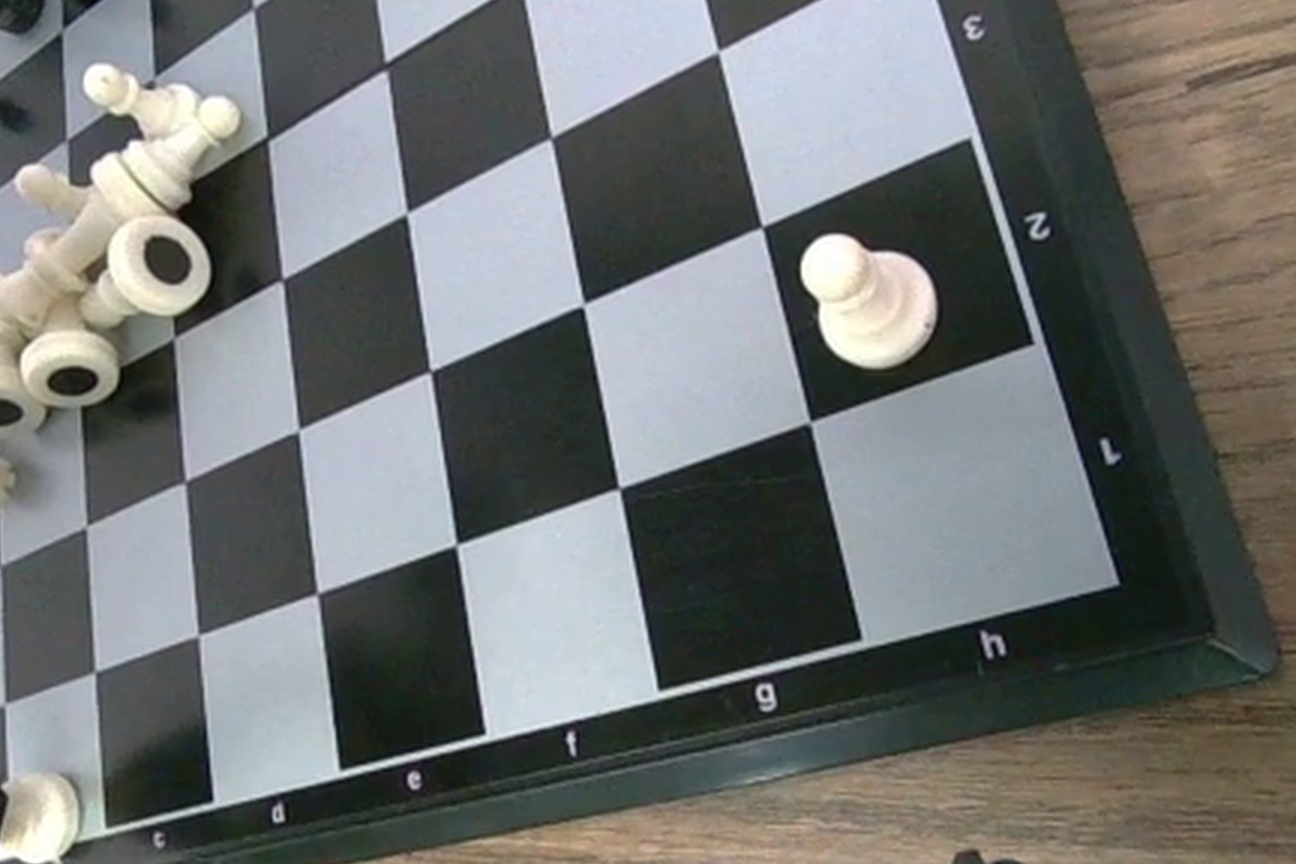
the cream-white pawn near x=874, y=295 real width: 1.5 cm
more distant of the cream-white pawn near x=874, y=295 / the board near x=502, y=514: the board
